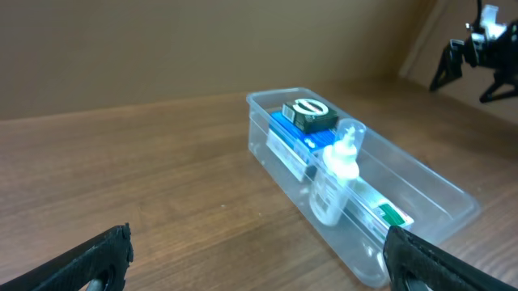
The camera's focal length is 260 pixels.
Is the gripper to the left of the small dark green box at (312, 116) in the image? Yep
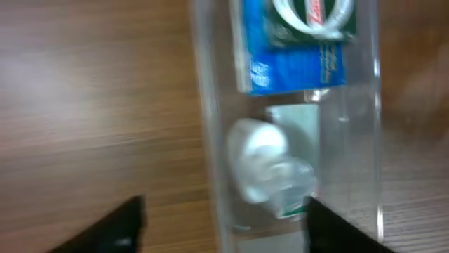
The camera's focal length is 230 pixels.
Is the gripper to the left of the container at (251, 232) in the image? Yep
